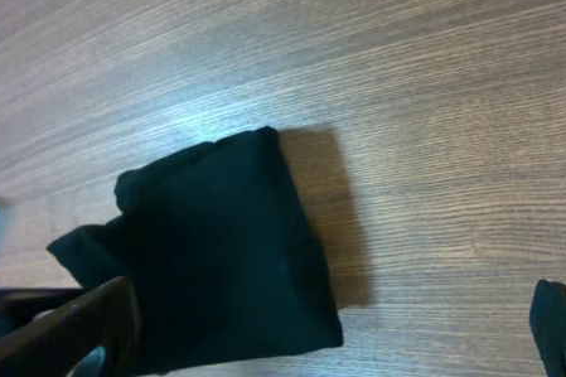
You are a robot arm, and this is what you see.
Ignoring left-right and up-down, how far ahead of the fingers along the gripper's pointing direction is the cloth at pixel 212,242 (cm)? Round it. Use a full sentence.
Depth-wise, along the approach, the cloth at pixel 212,242 lies in front of the fingers by 15 cm.

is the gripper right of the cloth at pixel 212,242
yes

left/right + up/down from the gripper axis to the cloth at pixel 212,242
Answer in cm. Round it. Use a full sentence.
Aligning the claw with the cloth at pixel 212,242 in the gripper's own frame takes 9 cm left and 10 cm down.

